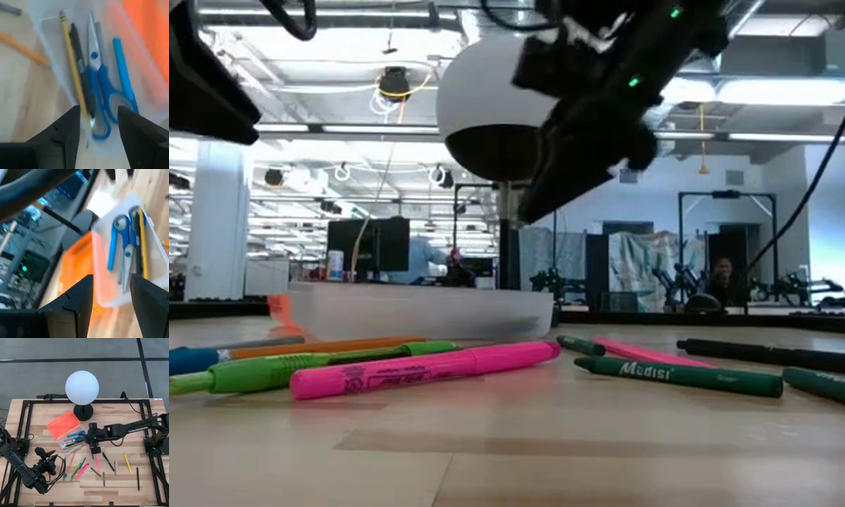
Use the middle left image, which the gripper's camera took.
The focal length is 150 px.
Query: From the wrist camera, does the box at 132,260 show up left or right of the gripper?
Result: I'd say right.
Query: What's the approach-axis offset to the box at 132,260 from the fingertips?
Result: Something like 6.8 inches.
